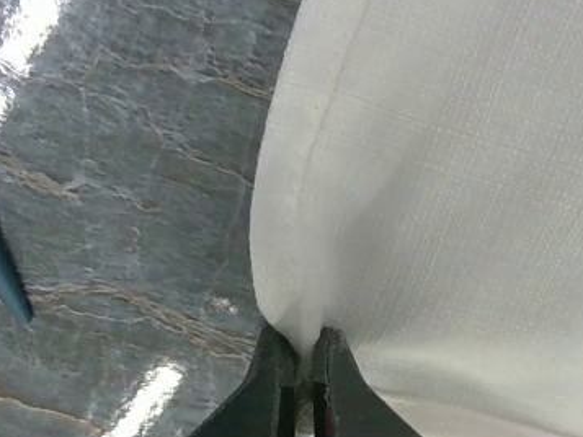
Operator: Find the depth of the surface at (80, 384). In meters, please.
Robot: 0.158 meters
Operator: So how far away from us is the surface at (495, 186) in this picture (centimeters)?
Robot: 13.1 centimeters
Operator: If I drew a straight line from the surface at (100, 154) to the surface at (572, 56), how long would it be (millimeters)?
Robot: 94 millimeters
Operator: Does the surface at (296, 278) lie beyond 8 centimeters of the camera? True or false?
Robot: true
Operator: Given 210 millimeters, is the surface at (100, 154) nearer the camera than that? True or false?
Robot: true
